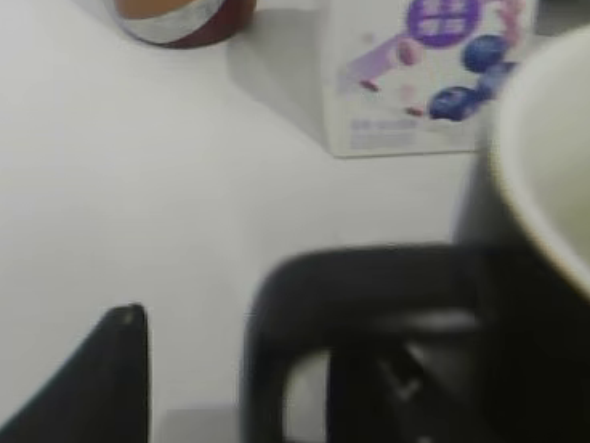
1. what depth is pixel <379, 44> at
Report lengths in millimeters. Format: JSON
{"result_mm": 213}
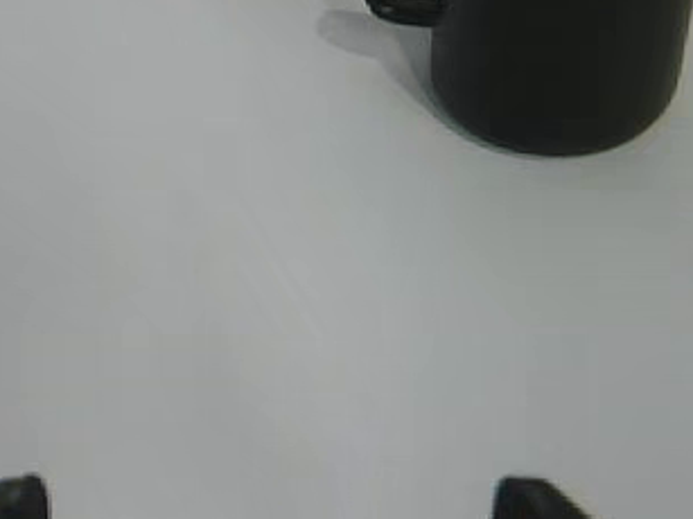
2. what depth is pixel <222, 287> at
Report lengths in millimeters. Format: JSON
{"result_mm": 366}
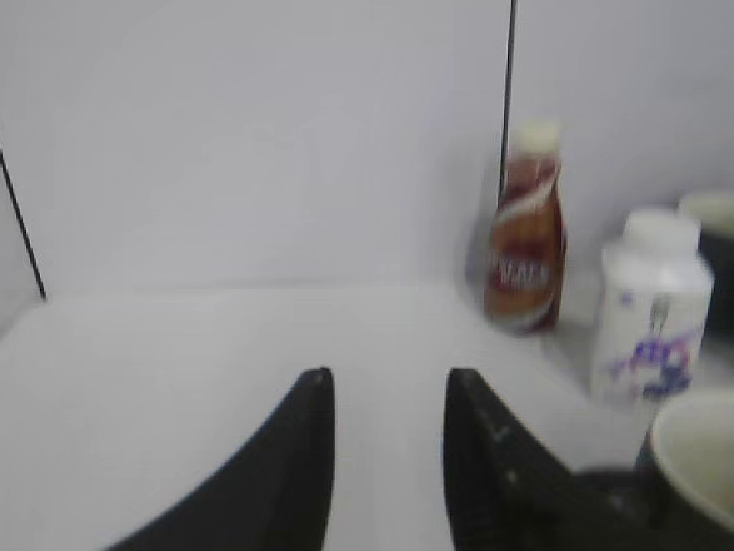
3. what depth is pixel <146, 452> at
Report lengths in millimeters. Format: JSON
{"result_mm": 370}
